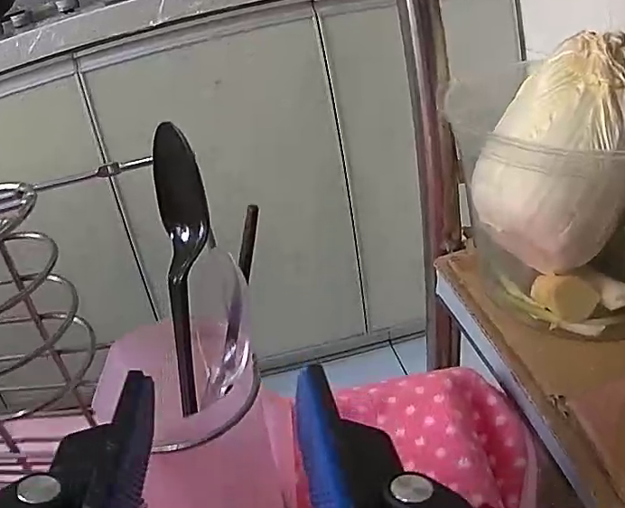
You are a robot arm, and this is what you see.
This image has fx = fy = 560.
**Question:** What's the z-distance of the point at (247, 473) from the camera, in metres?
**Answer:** ~0.200m

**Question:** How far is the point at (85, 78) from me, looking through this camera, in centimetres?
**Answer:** ~81.2cm

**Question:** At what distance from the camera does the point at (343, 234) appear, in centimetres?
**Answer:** ~103.8cm

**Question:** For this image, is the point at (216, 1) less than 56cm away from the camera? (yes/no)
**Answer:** no

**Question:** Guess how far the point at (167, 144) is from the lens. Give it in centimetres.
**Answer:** ~19.6cm

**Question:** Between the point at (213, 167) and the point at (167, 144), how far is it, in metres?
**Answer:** ~0.747m

